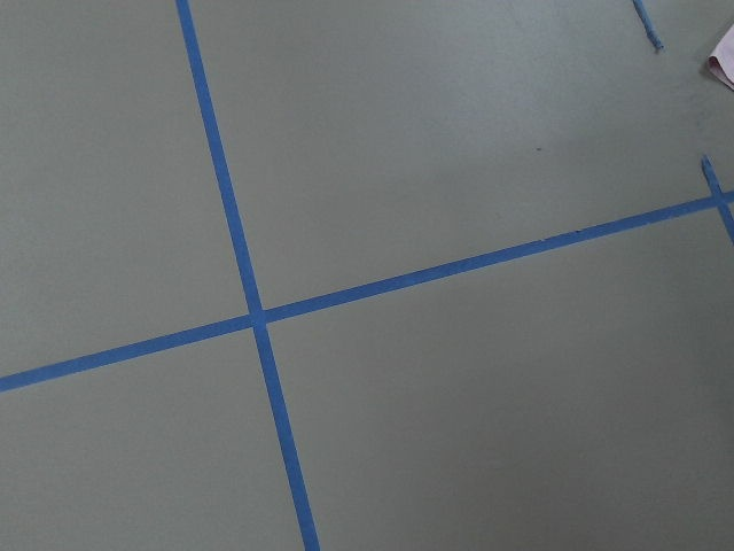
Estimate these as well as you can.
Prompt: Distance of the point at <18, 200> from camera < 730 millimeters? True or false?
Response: True

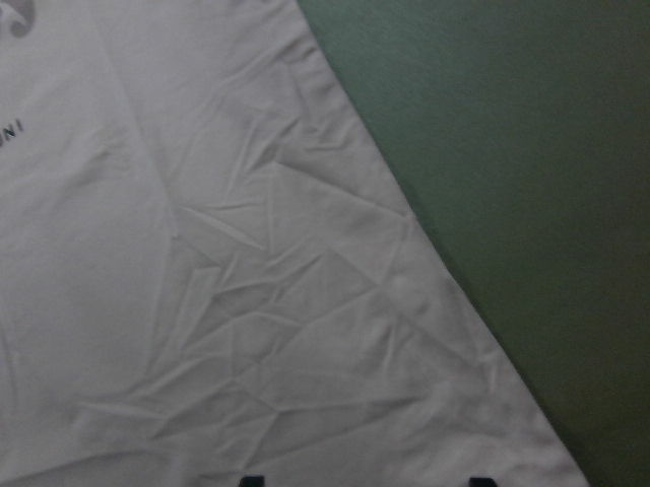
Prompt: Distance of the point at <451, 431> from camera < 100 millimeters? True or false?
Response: False

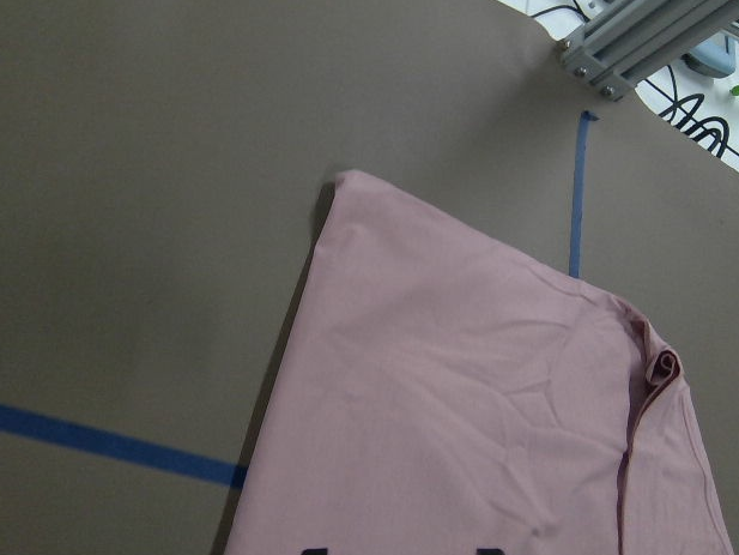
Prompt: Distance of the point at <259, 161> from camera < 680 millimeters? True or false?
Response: True

